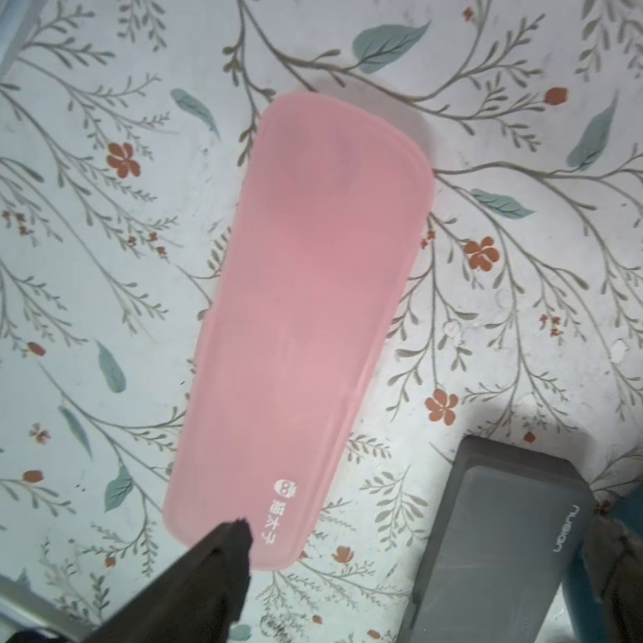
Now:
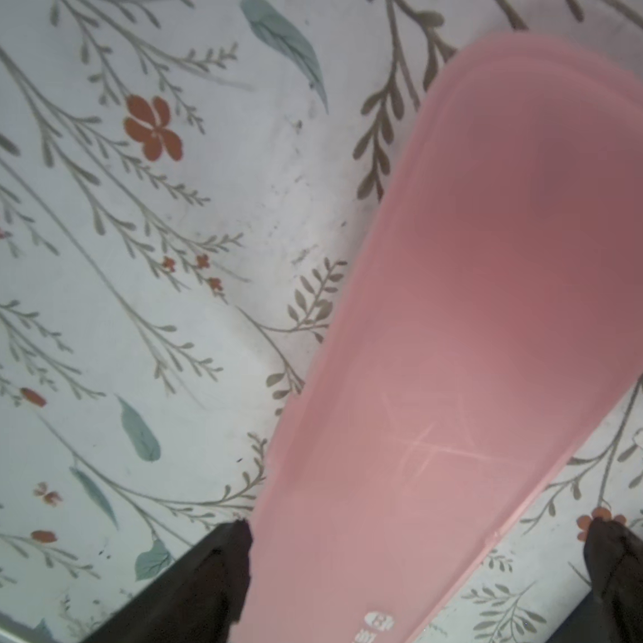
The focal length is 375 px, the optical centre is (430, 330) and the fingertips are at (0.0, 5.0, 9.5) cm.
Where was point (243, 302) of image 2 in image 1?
[179, 261]
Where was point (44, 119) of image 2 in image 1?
[60, 160]
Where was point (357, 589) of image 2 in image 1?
[266, 460]
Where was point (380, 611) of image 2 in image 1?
[285, 478]
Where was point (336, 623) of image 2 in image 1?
[254, 495]
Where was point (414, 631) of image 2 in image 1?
[315, 498]
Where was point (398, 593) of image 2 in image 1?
[295, 459]
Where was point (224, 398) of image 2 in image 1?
[170, 332]
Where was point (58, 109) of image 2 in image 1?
[69, 154]
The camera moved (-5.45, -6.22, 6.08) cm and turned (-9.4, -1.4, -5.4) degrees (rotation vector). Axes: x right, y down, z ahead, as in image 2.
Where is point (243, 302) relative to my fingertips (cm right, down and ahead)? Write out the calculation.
Same point in image 1: (179, 261)
Lens distortion: small
Corrected for the turn = (179, 261) rotated by (9.4, 1.4, 5.4) degrees = (191, 172)
Parallax in y = 172 - 302 = -130 px
Pixels from centre = 172 - 330 = -158 px
Depth = (focal length * move down - pixels from centre * move ahead) / parallax = (375 * (-6.22) - (-158) * 6.08) / (-130) = (-2332.5 - (-960.64)) / (-130) = -1371.86 / (-130) = 10.6 cm
Right of the camera = (x - centre x) * depth / focal length = (243 - 430) * 10.6 / 375 = -5.3 cm
Down from the camera = (y - centre y) * depth / focal length = (302 - 330) * 10.6 / 375 = -0.8 cm
Offset = (right, down, depth) - fingertips = (-5.3, -0.8, 10.6) - (0.0, 5.0, 9.5) = (-5.3, -5.8, 1.1) cm
Would closing now pinch that exact spot? no
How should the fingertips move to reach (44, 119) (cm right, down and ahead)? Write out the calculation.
Same point in image 1: (60, 160)
Lens distortion: small, but non-square pixels can throw off triangulation
Depth: about 9.4 cm
Right of the camera: about -9.7 cm
Down from the camera: about -5.0 cm
Offset = (right, down, depth) - fingertips = (-9.7, -5.0, 9.4) - (0.0, 5.0, 9.5) = (-9.7, -10.0, -0.1) cm
Would closing now pinch that exact spot? no
